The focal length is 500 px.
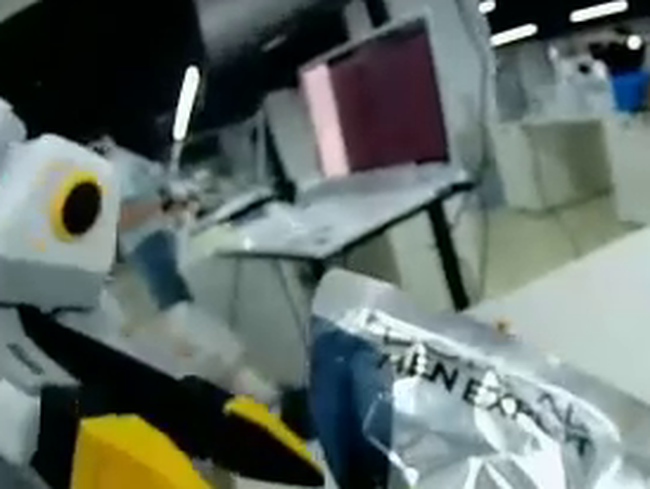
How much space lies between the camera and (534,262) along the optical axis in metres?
2.593

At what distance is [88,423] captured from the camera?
11.4 cm

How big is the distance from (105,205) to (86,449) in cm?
10.7

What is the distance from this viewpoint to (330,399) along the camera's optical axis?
120 mm

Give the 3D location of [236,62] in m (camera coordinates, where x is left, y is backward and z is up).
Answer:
(0.179, -0.897, 0.343)

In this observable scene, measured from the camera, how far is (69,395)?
0.121 meters

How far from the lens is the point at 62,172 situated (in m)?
0.167

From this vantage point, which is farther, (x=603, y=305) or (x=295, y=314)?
(x=295, y=314)

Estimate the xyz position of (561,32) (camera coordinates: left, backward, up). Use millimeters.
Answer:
(-2220, -4486, 2329)

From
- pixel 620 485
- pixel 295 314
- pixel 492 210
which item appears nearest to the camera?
pixel 620 485

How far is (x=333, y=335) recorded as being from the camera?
13.0 centimetres

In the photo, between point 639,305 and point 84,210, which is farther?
point 639,305

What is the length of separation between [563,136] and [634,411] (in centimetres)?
363.9

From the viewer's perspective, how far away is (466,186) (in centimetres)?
66.6

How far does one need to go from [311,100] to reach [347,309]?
2.674ft

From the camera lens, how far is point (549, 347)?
16.57 inches

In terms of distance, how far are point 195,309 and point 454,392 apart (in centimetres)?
165.0

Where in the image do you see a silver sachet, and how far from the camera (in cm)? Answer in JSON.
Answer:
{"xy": [466, 456], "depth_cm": 9.9}
